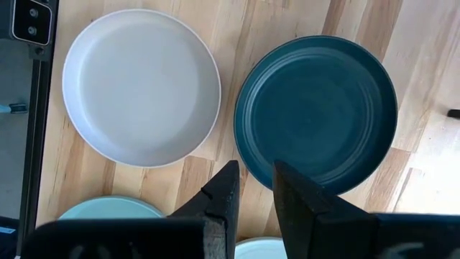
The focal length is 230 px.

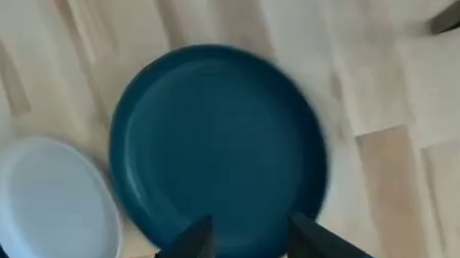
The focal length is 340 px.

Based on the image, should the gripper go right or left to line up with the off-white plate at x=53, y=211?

left

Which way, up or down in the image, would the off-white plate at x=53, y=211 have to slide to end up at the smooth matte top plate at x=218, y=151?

up

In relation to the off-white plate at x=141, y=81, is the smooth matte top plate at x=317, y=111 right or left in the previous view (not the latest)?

right

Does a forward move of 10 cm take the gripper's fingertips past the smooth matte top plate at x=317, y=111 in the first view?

nope

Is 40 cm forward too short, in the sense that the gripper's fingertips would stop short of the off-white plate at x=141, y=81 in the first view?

nope

